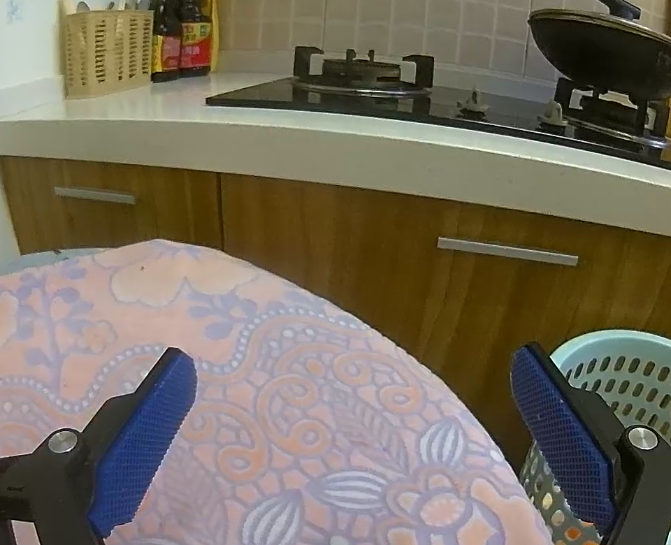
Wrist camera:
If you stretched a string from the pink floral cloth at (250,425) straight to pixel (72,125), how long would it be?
41.8 centimeters

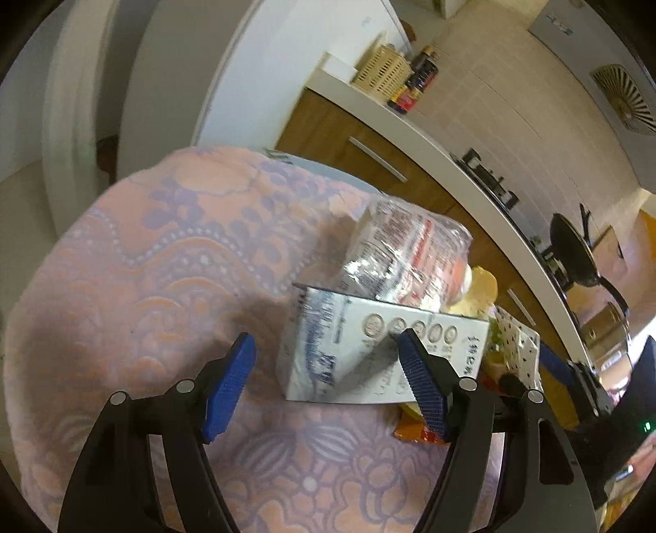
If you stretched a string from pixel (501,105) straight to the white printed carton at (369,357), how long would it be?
110.2 centimeters

